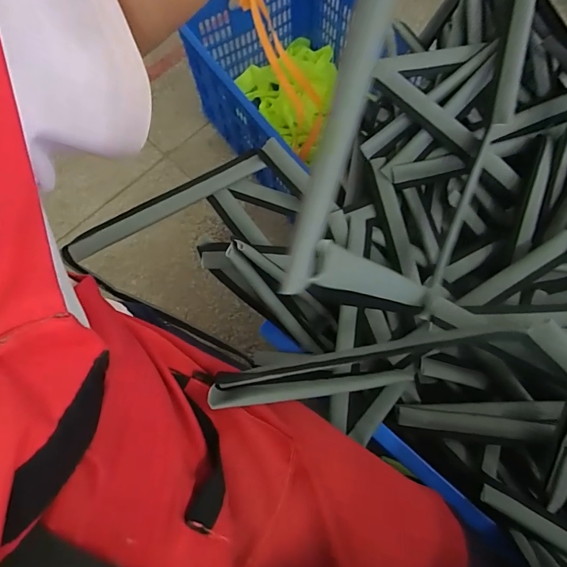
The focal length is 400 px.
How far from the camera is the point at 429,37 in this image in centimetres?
69.9

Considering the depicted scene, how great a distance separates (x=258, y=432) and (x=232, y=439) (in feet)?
0.080

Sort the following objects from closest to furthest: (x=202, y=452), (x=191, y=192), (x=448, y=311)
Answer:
(x=202, y=452), (x=448, y=311), (x=191, y=192)

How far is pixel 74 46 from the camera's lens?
0.710ft

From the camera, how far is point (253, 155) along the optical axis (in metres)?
0.573

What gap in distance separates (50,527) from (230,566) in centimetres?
17.5

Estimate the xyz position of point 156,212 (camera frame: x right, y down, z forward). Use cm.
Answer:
(-16.8, -9.4, 53.2)

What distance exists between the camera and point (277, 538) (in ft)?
1.145

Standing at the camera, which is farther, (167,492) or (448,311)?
(448,311)

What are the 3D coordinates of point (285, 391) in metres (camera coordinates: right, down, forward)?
(0.001, 0.102, 0.381)

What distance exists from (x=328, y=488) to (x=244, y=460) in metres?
0.080

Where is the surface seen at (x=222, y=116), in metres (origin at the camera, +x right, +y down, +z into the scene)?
(-0.166, -0.454, 1.086)

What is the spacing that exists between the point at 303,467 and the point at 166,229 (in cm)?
86.3

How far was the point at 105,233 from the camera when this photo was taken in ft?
1.643

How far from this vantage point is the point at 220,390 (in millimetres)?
359

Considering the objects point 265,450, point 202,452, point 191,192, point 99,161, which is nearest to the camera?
point 202,452

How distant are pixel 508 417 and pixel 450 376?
0.083 meters

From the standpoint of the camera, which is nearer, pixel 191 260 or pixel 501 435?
pixel 501 435

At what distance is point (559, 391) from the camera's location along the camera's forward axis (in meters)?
0.498

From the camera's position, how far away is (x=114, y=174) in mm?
1155

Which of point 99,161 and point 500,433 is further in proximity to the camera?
point 99,161

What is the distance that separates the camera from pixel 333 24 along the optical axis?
1.077m

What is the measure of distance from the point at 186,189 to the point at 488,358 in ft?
1.500
